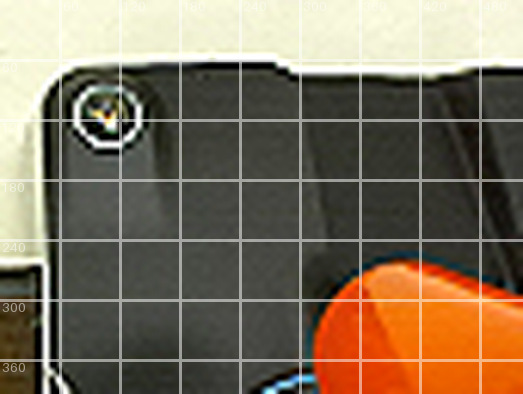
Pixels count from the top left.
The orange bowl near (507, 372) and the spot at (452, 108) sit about 518 mm from each other.
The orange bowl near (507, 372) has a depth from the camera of 116 mm.
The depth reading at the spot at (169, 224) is 445 mm.
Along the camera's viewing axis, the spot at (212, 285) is 435 mm out.
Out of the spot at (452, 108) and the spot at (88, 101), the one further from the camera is the spot at (452, 108).
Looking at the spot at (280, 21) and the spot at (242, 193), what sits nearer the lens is the spot at (242, 193).
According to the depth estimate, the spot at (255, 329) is 429 mm from the camera.
